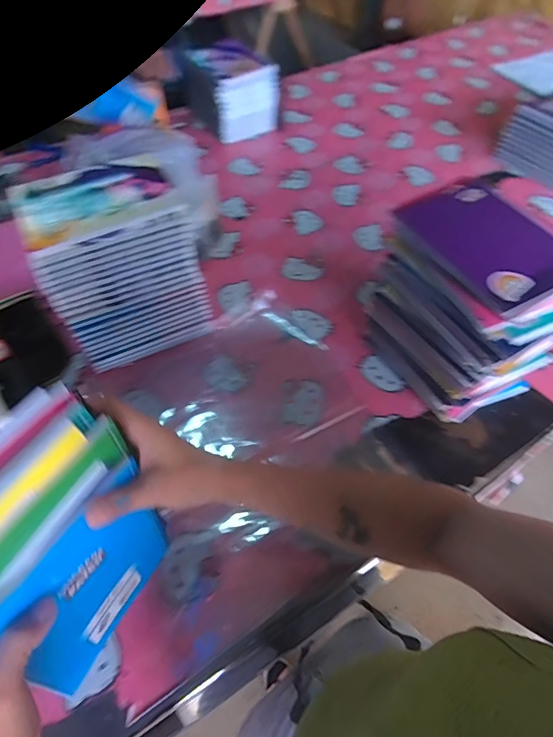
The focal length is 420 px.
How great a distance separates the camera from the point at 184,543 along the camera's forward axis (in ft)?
1.812

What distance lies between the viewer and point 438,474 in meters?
0.599

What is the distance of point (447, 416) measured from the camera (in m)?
0.617

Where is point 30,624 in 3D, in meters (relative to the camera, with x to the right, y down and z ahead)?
(-0.163, 0.170, 0.278)

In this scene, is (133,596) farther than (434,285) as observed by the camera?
No

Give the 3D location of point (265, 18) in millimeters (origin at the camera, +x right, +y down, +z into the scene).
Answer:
(-58, -1847, 2221)

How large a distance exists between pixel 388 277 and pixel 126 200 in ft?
1.212

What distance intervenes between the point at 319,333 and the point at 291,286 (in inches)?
5.07

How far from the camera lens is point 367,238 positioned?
86.0cm

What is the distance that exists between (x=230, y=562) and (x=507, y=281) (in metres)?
0.498

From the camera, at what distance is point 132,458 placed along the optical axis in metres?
0.322

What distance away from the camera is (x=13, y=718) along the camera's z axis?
0.252 meters

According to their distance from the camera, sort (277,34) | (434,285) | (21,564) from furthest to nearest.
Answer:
(277,34)
(434,285)
(21,564)

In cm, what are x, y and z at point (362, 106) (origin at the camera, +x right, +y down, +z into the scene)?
(24.9, -76.2, 122.1)

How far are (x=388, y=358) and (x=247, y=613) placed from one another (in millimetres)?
425

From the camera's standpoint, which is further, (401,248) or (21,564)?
(401,248)

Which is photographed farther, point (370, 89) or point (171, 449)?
point (370, 89)

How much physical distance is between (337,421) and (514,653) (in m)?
0.419

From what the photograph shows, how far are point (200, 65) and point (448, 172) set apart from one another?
66.2 centimetres

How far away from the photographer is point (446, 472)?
1.967 feet

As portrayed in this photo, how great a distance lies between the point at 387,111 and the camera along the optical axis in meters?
1.171

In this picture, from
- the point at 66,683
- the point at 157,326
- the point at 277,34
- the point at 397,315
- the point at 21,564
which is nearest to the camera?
the point at 21,564

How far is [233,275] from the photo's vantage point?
2.776 ft
